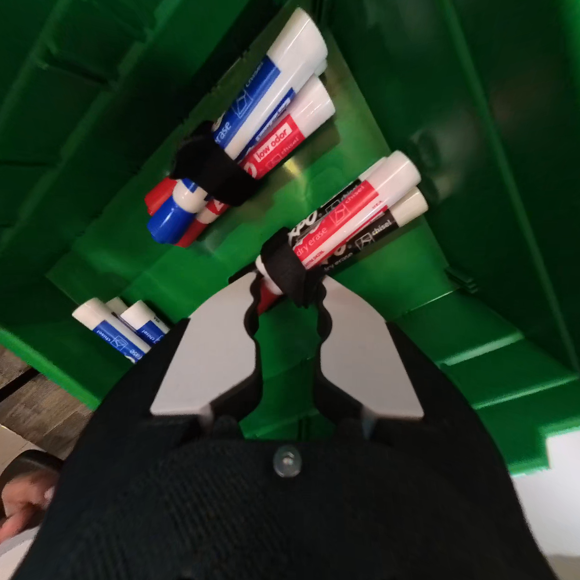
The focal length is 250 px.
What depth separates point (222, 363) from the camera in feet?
0.250

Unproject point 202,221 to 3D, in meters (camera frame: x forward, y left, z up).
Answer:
(0.148, 0.053, 0.041)

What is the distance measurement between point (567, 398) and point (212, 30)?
0.206 meters

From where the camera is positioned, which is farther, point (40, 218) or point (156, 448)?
point (40, 218)

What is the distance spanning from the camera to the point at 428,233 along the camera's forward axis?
0.503 ft

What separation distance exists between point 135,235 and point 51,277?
94 millimetres

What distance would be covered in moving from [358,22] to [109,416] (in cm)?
15.6

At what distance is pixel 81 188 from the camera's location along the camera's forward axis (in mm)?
137

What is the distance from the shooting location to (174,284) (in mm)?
192

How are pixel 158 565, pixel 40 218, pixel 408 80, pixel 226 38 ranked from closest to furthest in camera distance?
1. pixel 158 565
2. pixel 408 80
3. pixel 226 38
4. pixel 40 218

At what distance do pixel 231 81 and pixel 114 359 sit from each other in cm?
22.6

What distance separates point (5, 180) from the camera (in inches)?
3.99

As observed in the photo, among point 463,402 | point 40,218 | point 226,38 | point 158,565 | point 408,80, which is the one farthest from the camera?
point 40,218

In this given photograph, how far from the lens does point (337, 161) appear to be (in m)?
0.141

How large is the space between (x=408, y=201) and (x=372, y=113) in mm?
50

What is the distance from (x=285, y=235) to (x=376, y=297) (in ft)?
0.273

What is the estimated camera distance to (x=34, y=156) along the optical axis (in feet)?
0.331

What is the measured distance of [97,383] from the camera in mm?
197

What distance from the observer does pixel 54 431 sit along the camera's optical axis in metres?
1.628

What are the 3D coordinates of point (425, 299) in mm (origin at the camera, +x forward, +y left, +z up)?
(173, -95, -6)

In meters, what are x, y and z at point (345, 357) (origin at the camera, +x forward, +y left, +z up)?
(0.080, -0.018, -0.022)

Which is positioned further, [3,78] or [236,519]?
[3,78]
